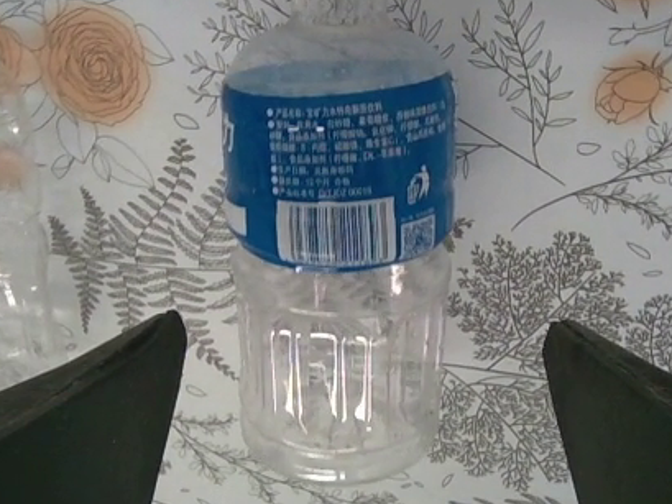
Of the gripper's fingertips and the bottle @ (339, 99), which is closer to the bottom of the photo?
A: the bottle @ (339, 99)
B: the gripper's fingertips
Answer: B
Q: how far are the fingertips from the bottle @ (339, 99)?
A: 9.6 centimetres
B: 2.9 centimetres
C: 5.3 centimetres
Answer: C
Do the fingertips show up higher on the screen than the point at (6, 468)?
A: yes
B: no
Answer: A
